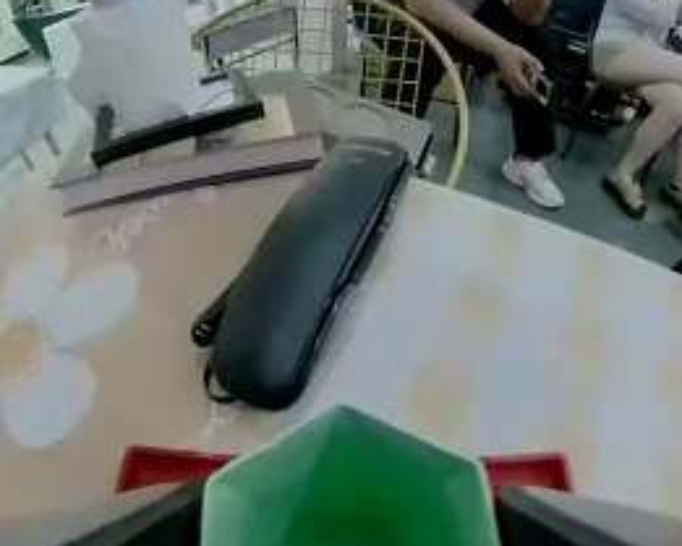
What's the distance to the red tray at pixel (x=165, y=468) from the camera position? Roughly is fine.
Close to 158 millimetres.
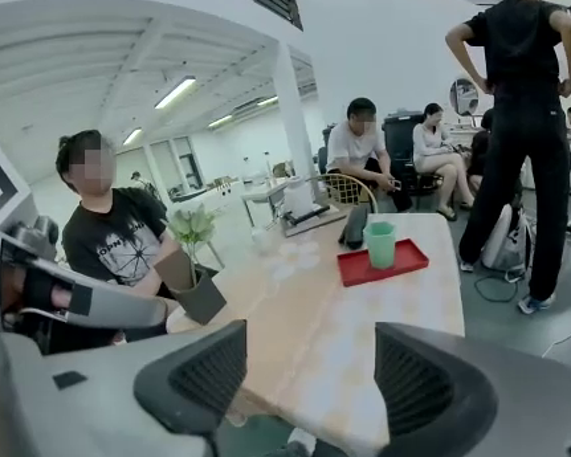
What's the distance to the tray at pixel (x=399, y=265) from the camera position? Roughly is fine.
Close to 399 millimetres.
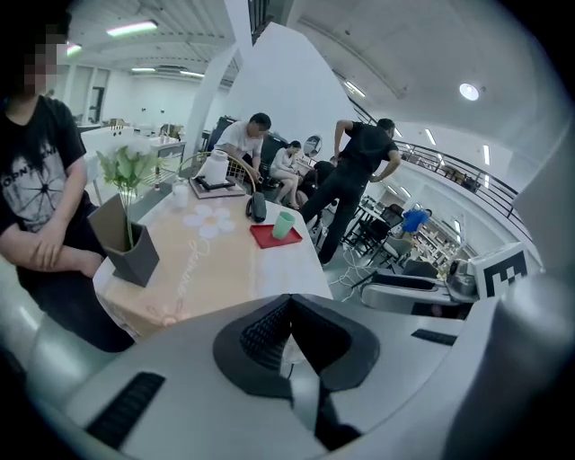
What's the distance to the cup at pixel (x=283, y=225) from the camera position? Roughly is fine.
Close to 469 millimetres.
